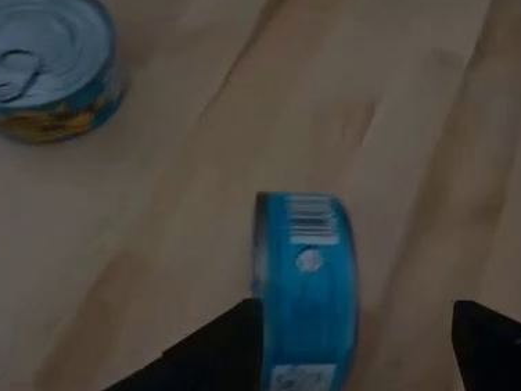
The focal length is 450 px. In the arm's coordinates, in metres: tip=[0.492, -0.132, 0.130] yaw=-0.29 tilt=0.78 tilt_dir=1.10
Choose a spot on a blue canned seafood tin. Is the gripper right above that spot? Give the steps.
Blue canned seafood tin: pixel (306, 290)
Where the gripper would land: (328, 357)
Offset right in the picture ≈ -0.009 m
Offset up in the picture ≈ 0.020 m
Picture right, in the arm's axes = (cos(yaw), sin(yaw)) = (cos(-0.29), sin(-0.29)) = (0.958, -0.286)
Picture up, in the arm's axes = (-sin(yaw), cos(yaw)) = (0.286, 0.958)
Move = offset right × picture right + offset up × picture up = -0.009 × (0.958, -0.286) + 0.020 × (0.286, 0.958) = (-0.003, 0.022) m
Target = tip + move = (0.492, -0.132) + (-0.003, 0.022) = (0.489, -0.110) m
Length of the move = √((-0.003)² + 0.022²) = 0.022 m
Lined up (within 0.02 m)? 0.022 ≥ 0.02, so no
